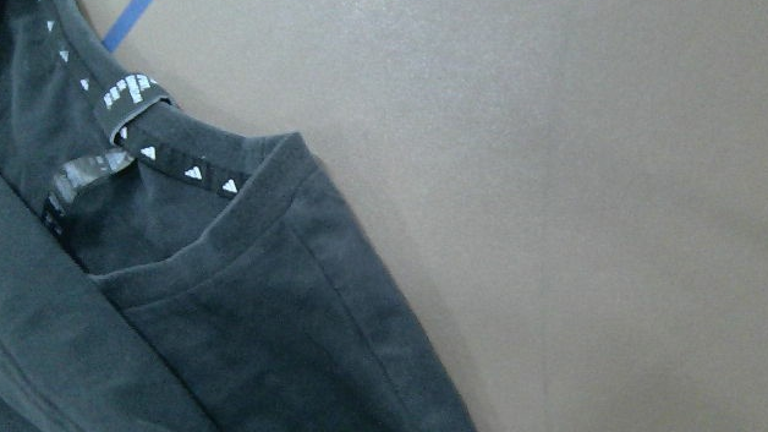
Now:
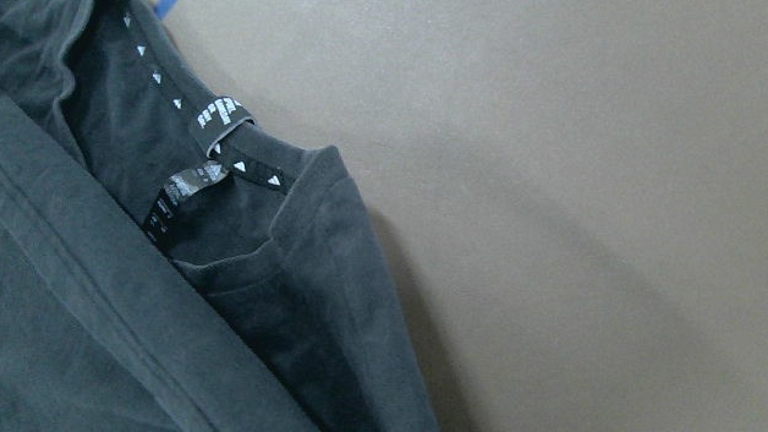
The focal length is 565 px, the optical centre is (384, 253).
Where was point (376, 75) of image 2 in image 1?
[451, 26]
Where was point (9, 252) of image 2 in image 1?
out of view
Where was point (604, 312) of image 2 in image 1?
out of view
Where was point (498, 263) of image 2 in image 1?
[650, 286]
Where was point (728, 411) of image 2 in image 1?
out of view
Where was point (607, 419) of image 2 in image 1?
out of view
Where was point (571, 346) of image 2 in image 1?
out of view
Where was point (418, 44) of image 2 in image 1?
out of view
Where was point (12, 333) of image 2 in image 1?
out of view
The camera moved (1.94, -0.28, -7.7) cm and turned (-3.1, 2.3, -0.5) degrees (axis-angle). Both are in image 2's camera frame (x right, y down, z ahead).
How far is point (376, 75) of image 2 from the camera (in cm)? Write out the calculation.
In image 1: (451, 26)
Lens distortion: small
Without the rotation = (451, 26) rotated by (3.1, -2.3, 0.5) degrees = (432, -9)
Shift in y = -9 - 75 = -84 px
Pixels from centre = -9 - 253 = -262 px
Depth = (focal length · move down - pixels from centre · move ahead) / shift = (565 · (-0.28) - (-262) · (-7.7)) / (-84) = (-158.2 - 2017.4) / (-84) = -2175.6 / (-84) = 25.9 cm
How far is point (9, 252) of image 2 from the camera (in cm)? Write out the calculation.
In image 1: out of view, so can't triangulate
Estimated depth ≈ 29.9 cm
